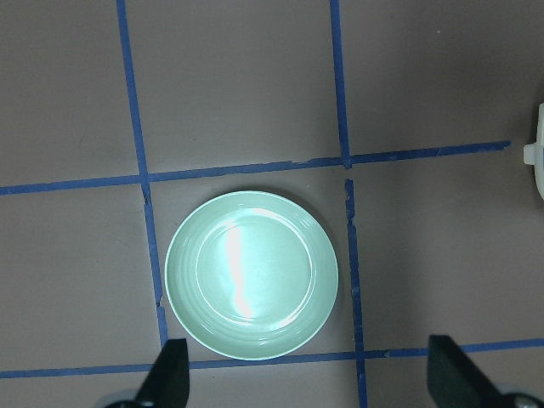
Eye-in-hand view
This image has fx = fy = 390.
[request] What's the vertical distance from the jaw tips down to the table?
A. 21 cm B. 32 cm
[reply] B. 32 cm
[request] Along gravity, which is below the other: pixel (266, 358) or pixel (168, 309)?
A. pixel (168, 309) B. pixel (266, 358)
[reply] A. pixel (168, 309)
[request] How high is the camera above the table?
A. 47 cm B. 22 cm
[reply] A. 47 cm
